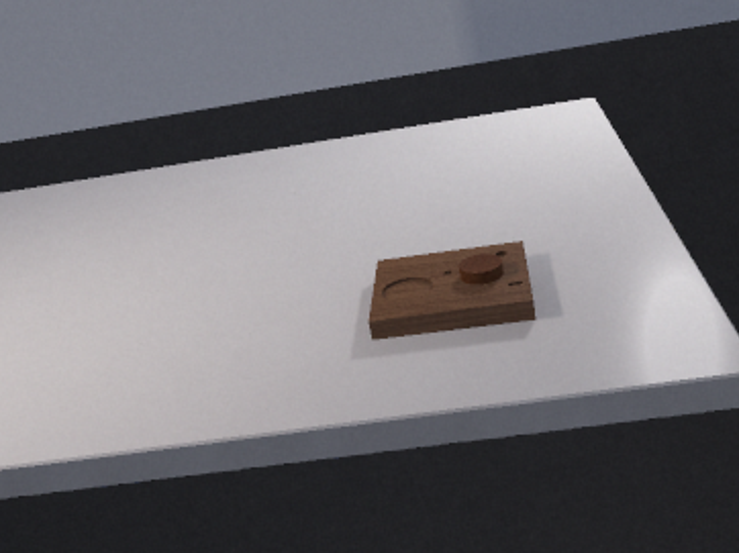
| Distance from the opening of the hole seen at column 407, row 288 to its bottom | 0.3 centimeters |
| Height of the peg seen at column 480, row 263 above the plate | 1.1 centimeters |
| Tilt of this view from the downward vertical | 66° |
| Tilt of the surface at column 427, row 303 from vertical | 87° |
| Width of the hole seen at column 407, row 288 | 4.6 centimeters |
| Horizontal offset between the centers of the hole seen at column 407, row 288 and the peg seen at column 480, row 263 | 6.7 centimeters |
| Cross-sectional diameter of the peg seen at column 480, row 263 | 3.8 centimeters |
